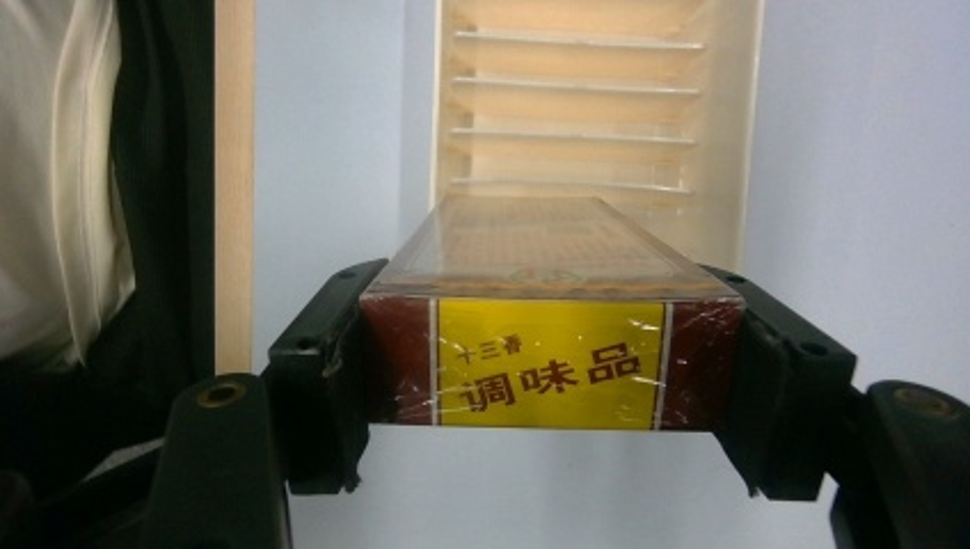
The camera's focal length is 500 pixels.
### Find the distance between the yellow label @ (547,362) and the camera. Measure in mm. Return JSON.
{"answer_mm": 67}

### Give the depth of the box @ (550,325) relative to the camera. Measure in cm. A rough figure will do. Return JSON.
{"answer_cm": 7}

